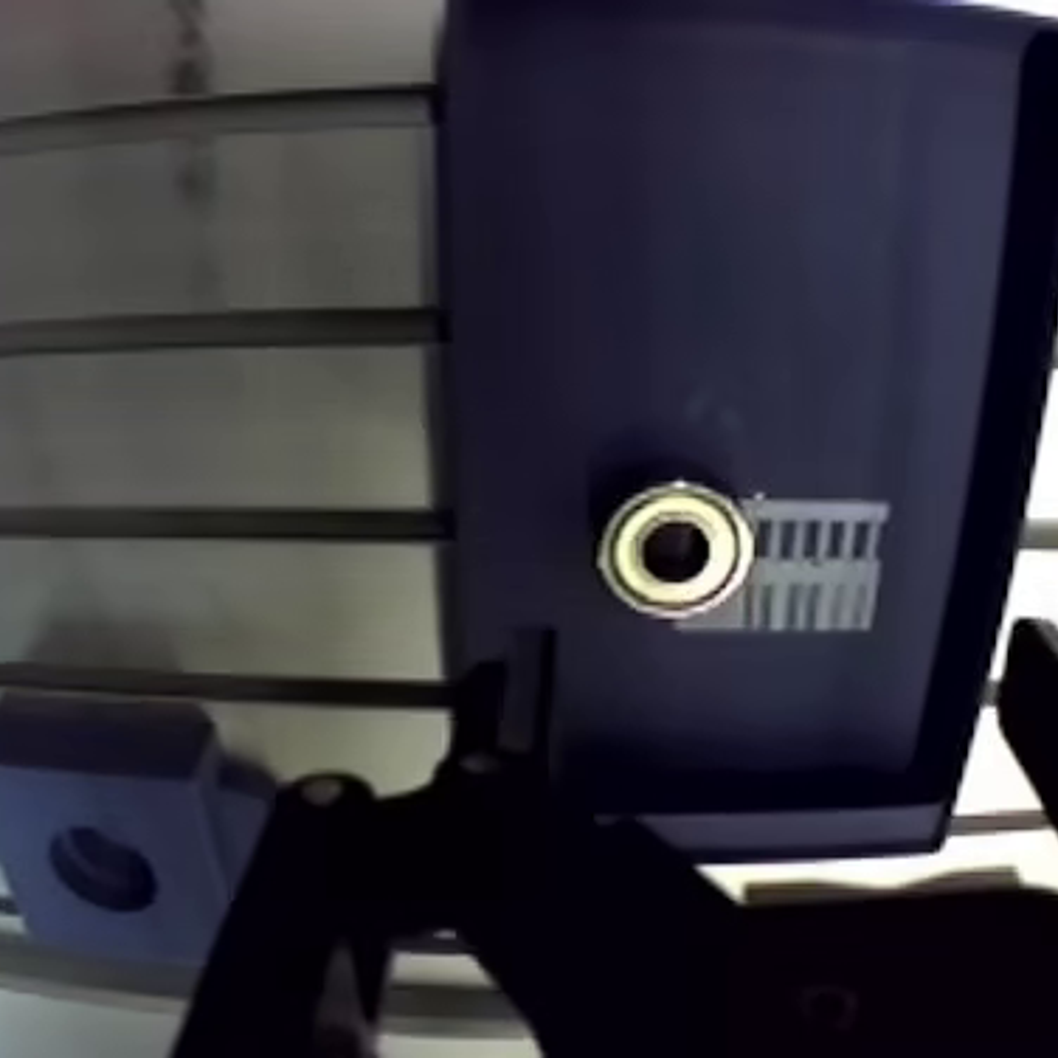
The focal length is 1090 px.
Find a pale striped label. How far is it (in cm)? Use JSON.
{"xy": [823, 564], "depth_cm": 25.9}
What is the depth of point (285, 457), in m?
0.25
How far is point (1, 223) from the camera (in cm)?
22.0
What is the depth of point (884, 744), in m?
0.28
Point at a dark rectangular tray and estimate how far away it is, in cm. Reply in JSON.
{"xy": [761, 251], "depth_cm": 22.5}
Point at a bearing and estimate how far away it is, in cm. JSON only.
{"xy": [676, 544], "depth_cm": 25.3}
